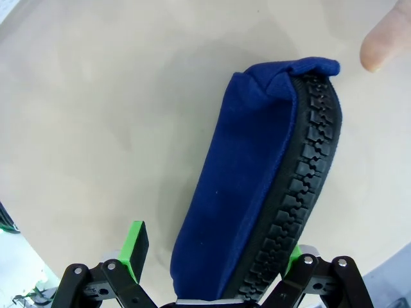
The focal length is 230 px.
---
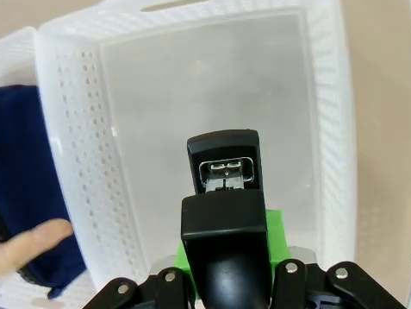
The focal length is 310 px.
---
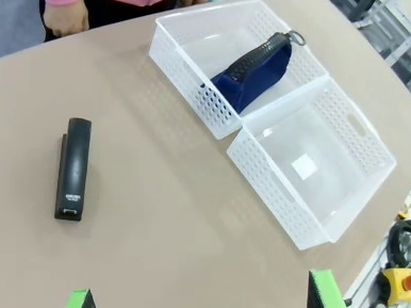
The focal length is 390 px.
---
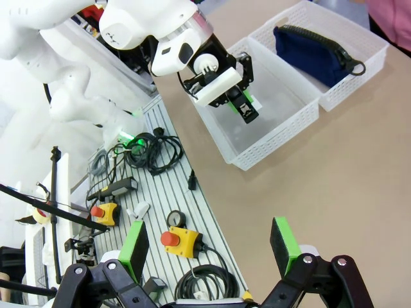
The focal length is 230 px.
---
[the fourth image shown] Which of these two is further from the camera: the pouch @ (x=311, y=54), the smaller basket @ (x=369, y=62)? The pouch is further away.
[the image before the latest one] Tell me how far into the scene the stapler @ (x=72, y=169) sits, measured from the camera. The depth is 41.9 centimetres.
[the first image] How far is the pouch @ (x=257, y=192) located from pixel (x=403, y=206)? I get 23.2 centimetres.
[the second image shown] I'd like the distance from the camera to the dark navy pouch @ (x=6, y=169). Its depth is about 24.8 centimetres.
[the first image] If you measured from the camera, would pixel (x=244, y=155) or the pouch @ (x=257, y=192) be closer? The pouch @ (x=257, y=192) is closer to the camera.
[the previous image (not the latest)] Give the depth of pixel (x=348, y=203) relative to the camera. I'd estimate 63.6 centimetres.
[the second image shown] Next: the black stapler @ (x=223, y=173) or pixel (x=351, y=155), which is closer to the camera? The nearer one is the black stapler @ (x=223, y=173).
